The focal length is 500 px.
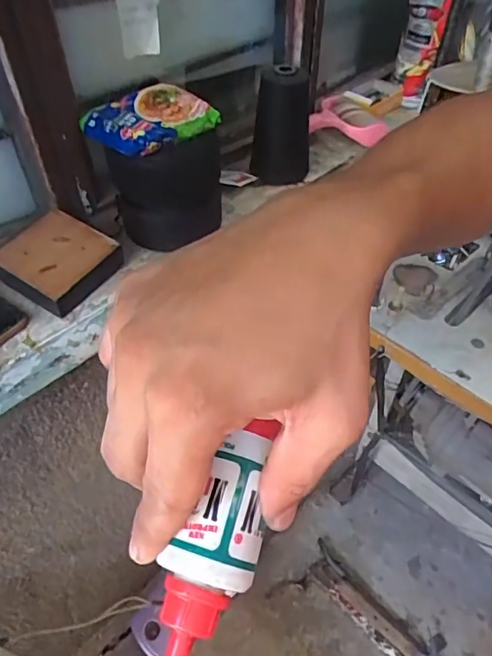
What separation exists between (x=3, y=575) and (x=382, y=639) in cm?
89.7

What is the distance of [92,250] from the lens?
0.56 metres

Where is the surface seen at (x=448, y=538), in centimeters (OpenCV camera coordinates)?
(56.0, 58.2, 138.1)

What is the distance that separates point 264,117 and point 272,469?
63.4cm

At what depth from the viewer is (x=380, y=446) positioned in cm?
119.4

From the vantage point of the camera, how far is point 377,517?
1.42m

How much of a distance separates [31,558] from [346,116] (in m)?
0.85

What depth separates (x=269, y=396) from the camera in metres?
0.16

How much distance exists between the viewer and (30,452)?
67.0 centimetres

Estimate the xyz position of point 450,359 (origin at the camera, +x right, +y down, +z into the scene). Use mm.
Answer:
(352, 55, 858)

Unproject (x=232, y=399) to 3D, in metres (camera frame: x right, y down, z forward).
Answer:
(-0.004, 0.022, 0.155)

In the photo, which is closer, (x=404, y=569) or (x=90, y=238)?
(x=90, y=238)

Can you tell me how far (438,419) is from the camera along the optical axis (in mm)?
927

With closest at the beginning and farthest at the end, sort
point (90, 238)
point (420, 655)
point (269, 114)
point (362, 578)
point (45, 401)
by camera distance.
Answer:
1. point (90, 238)
2. point (45, 401)
3. point (269, 114)
4. point (420, 655)
5. point (362, 578)

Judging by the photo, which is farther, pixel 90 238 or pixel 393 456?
pixel 393 456

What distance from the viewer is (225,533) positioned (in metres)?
0.20

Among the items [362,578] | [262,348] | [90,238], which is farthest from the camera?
[362,578]

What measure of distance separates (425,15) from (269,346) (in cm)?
81.3

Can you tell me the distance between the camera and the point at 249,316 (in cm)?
16.0

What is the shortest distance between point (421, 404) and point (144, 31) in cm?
79.1

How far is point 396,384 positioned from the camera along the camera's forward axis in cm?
111.6

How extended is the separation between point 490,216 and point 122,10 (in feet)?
1.56

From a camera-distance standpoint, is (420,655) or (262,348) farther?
(420,655)
